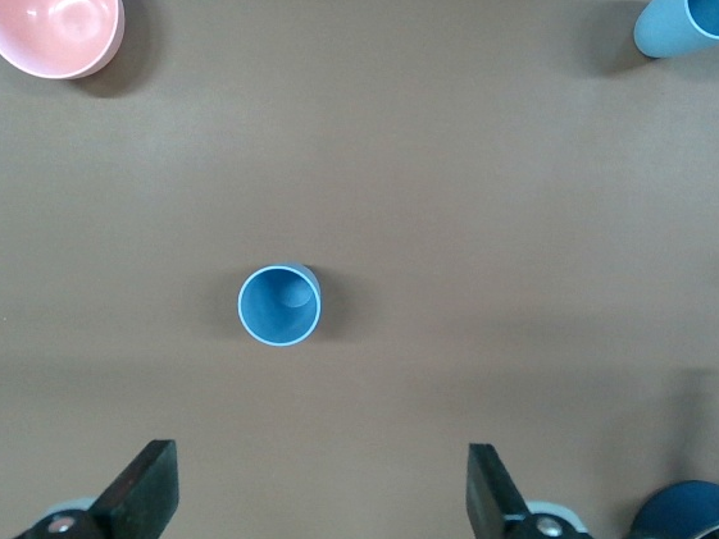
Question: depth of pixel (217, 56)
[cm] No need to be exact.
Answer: 54

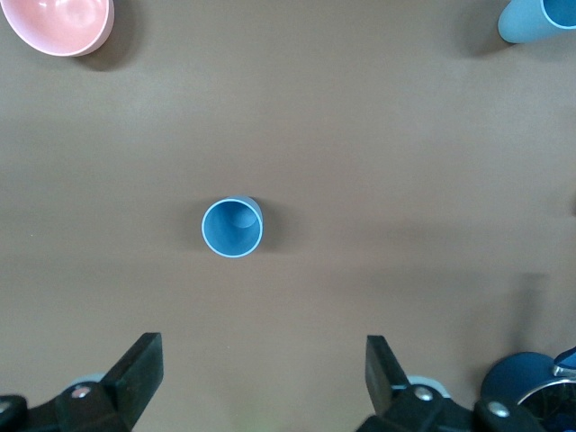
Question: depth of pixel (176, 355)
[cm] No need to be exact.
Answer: 61

